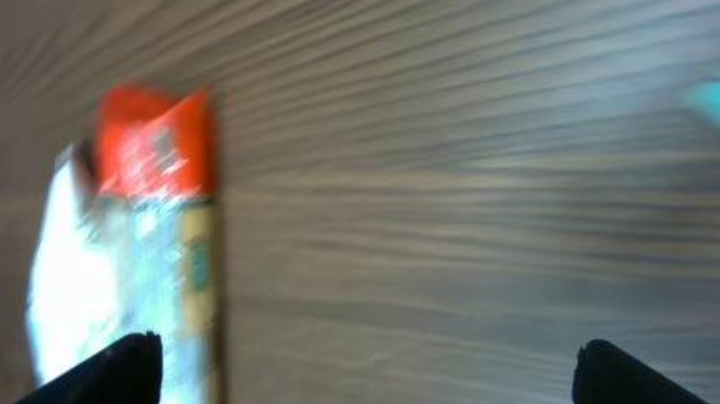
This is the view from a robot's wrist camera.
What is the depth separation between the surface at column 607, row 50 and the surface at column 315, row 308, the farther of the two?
0.094 meters

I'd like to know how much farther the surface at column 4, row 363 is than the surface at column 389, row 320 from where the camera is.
0.206 meters

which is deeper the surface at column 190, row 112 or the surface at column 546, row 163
The surface at column 190, row 112

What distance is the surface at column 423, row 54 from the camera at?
0.259 meters

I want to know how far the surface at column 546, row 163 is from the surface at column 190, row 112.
0.198 meters

